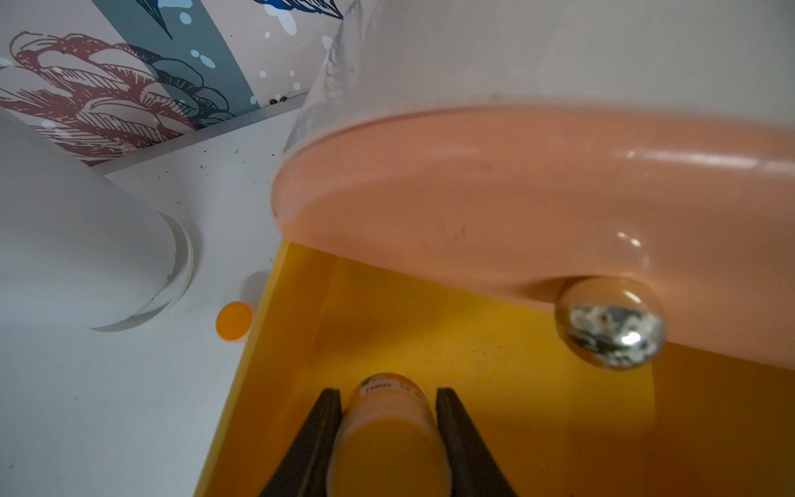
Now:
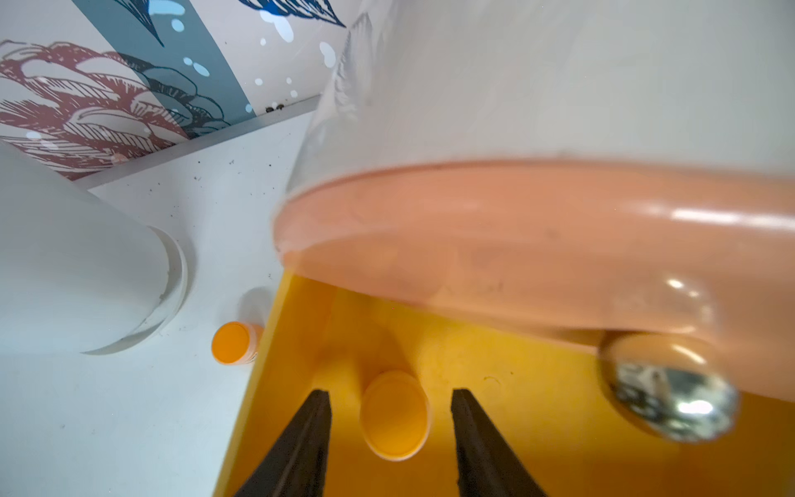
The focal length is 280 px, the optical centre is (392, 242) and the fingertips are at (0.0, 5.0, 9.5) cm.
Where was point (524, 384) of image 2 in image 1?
[510, 357]
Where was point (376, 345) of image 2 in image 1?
[370, 319]
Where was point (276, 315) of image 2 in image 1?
[272, 286]
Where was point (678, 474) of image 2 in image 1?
[656, 440]
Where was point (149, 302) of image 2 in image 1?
[156, 281]
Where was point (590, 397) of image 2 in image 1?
[574, 368]
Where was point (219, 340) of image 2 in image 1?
[223, 318]
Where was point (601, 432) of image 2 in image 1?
[583, 401]
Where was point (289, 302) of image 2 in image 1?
[285, 273]
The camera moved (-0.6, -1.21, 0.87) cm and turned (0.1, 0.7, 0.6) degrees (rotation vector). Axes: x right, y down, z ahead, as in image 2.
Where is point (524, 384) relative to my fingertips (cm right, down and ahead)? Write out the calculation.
Match in image 1: (510, 357)
Lens distortion: small
Corrected for the turn = (510, 357) rotated by (-0.1, -0.7, -0.6) degrees = (507, 356)
Shift in y = 356 − 384 = -28 px
Pixels from centre = 356 − 242 = 114 px
Depth = (focal length × move down − pixels from centre × move ahead) / shift = (280 × (-1.21) − 114 × 0.87) / (-28) = (-338.8 − 99.18) / (-28) = -437.98 / (-28) = 15.6 cm
Right of the camera ≈ 7.4 cm
Down from the camera ≈ 7.5 cm
From the fingertips = (right, down, depth) − fingertips = (7.4, 7.5, 15.6) − (0.0, 5.0, 9.5) = (7.4, 2.5, 6.1) cm
Between the fingers? no
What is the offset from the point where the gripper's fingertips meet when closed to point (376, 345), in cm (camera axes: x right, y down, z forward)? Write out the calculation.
Match in image 1: (370, 319)
Lens distortion: small
Corrected for the turn = (370, 319) rotated by (-0.1, -0.7, -0.6) degrees = (367, 320)
Shift in y = 320 − 345 = -25 px
Pixels from centre = 320 − 242 = 78 px
Depth = (focal length × move down − pixels from centre × move ahead) / shift = (280 × (-1.21) − 78 × 0.87) / (-25) = (-338.8 − 67.86) / (-25) = -406.66 / (-25) = 16.3 cm
Right of the camera ≈ -0.9 cm
Down from the camera ≈ 5.6 cm
From the fingertips = (right, down, depth) − fingertips = (-0.9, 5.6, 16.3) − (0.0, 5.0, 9.5) = (-0.9, 0.6, 6.8) cm
Between the fingers? no
